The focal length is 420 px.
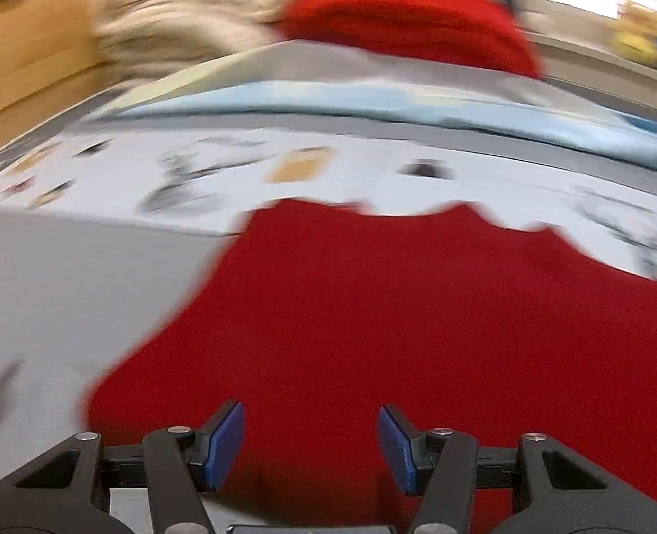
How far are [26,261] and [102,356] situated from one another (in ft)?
0.766

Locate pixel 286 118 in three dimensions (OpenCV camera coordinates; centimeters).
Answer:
(-7.2, -26.5, 71.6)

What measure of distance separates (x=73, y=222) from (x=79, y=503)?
52.6 cm

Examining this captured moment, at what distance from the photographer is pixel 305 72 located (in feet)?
2.644

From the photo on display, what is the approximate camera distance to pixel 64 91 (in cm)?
94.1

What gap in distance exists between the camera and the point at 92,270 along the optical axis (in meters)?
0.398

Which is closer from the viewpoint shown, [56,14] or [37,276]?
[37,276]

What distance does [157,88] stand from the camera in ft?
2.717

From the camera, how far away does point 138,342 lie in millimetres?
316

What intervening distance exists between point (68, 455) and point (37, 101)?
3.878 feet

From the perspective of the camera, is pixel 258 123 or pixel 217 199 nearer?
pixel 217 199

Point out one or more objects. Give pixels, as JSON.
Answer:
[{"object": "small red garment", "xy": [429, 340]}]

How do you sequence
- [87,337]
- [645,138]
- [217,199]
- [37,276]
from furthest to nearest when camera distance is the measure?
[645,138] > [217,199] > [37,276] > [87,337]

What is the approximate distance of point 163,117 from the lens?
78.2 centimetres

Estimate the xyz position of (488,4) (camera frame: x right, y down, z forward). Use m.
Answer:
(0.344, -0.572, 0.734)

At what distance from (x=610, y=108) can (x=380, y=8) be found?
67.6cm

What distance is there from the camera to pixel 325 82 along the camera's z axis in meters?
0.803

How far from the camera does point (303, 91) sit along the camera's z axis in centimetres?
77.0
